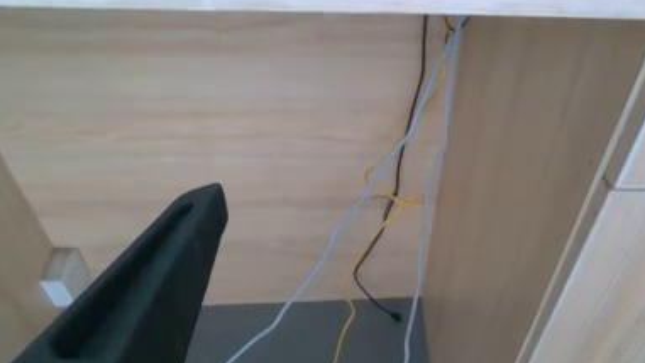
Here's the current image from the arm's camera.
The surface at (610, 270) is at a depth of 46 centimeters.
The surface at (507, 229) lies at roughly 62 centimeters from the camera.
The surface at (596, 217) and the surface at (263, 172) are 69 centimeters apart.
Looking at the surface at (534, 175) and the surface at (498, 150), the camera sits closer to the surface at (534, 175).
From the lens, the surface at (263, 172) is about 103 centimeters away.
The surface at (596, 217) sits 42 centimeters from the camera.
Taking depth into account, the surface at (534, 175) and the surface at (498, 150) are 12 centimeters apart.
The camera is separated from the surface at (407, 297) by 126 centimeters.
